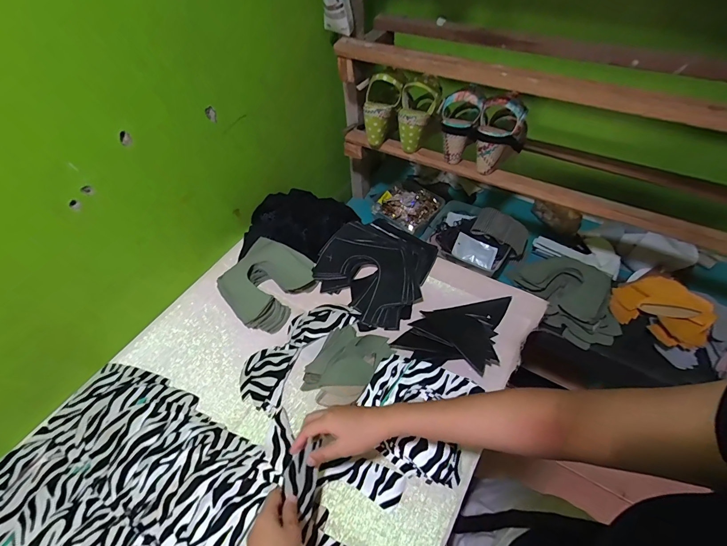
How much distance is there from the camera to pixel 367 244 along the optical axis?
74.0 cm

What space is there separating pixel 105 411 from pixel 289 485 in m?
0.342

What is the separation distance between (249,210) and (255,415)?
0.437 metres

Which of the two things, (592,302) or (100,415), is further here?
(592,302)

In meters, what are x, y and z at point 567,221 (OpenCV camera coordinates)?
(0.545, -0.138, 0.949)

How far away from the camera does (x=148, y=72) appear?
0.517 metres

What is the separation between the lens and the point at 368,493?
1.612ft

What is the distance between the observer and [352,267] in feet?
2.403

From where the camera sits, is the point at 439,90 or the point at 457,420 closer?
the point at 457,420

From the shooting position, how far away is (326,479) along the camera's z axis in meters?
0.502

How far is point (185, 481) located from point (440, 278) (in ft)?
1.766

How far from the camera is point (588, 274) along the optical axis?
0.820 metres

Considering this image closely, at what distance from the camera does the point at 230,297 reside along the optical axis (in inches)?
26.73

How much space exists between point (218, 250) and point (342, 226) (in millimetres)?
269

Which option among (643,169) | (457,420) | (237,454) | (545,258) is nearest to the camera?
(457,420)

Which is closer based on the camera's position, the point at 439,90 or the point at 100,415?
the point at 100,415

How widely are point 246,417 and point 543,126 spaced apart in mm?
983

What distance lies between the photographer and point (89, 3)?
425 millimetres

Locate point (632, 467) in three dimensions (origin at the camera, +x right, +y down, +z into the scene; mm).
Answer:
(229, 166, 303)

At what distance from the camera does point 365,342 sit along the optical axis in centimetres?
61.1

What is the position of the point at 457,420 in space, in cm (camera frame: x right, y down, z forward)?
(10.8, 16.8, 40.5)

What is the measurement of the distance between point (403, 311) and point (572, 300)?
40.5 centimetres

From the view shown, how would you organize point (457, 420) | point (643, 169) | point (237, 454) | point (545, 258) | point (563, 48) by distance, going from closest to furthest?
1. point (457, 420)
2. point (237, 454)
3. point (563, 48)
4. point (643, 169)
5. point (545, 258)
